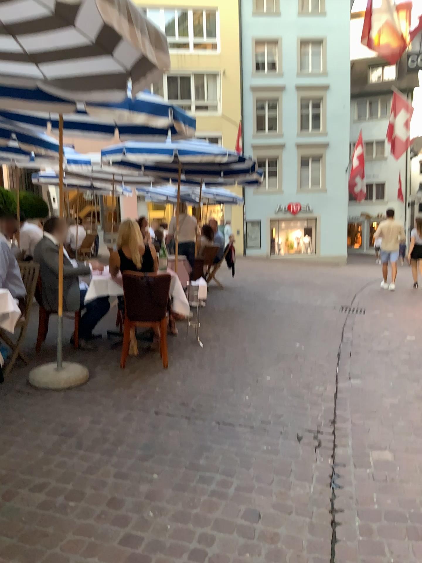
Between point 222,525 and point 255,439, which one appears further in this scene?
point 255,439

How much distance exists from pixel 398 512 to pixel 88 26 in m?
2.61

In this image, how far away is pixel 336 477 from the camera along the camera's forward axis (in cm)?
240

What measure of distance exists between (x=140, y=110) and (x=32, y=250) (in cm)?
190

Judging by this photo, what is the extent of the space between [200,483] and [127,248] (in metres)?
2.33

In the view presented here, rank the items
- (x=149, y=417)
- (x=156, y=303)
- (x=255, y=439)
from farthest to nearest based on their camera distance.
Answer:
(x=156, y=303)
(x=149, y=417)
(x=255, y=439)

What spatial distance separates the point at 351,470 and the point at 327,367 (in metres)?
1.60

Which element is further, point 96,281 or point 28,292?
point 96,281

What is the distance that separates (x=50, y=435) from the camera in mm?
2754

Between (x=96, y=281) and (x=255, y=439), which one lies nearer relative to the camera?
(x=255, y=439)

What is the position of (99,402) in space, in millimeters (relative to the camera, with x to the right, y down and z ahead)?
(-762, 872, 3221)

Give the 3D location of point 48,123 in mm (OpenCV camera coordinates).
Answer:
(-1426, -1341, 4141)

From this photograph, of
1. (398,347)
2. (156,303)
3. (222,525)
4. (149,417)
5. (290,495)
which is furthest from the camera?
(398,347)

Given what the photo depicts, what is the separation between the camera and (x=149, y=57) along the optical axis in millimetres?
1930

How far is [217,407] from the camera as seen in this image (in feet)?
10.5

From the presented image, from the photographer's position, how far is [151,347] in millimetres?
4469

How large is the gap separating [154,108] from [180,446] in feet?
6.63

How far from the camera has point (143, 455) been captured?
8.42 ft

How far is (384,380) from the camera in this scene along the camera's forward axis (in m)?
3.68

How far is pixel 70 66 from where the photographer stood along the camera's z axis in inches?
96.9

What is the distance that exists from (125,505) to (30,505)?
0.42 m

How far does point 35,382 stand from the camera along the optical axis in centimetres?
343

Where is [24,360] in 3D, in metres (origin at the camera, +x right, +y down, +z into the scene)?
(-1.60, 0.73, 4.03)
